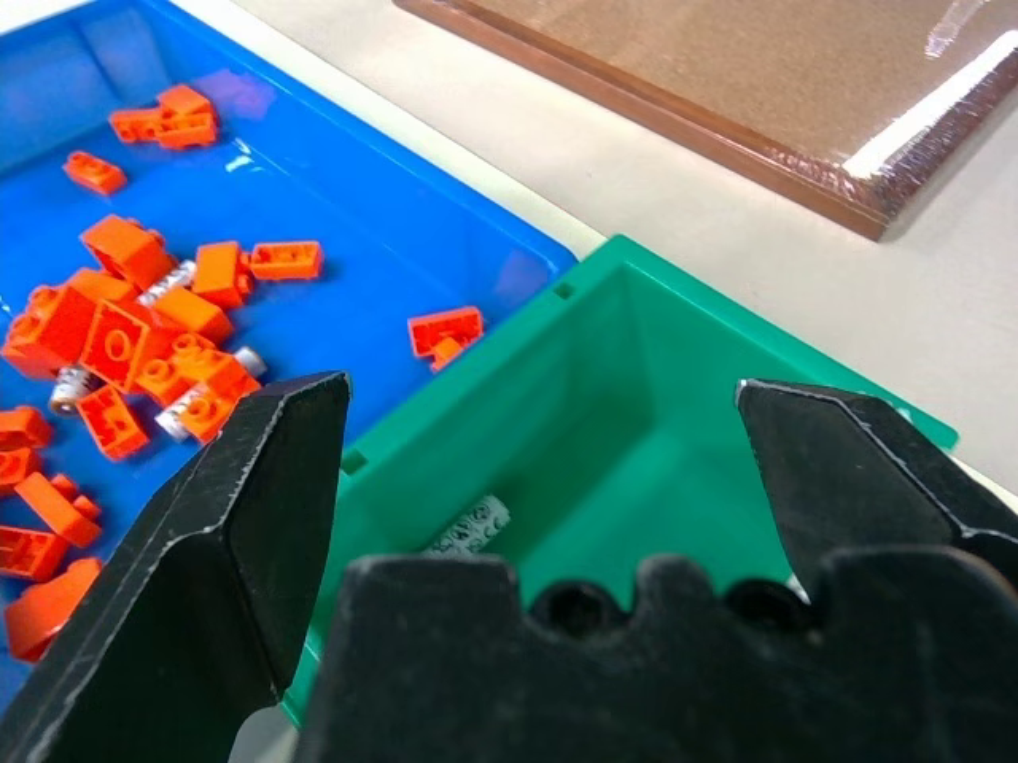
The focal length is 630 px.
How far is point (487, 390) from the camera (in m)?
0.184
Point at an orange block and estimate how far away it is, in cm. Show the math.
Location: (89, 170)
Edges: (69, 160), (121, 186)
Size in pixels = sqrt((121 - 69)^2 + (186 - 160)^2) = 58 px
Physical size ≈ 3.1 cm
Distance from the camera = focal length * physical size / size in pixels = 630 * 3.1 / 58 = 33.7 cm
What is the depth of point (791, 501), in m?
0.084
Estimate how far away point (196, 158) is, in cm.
35.3
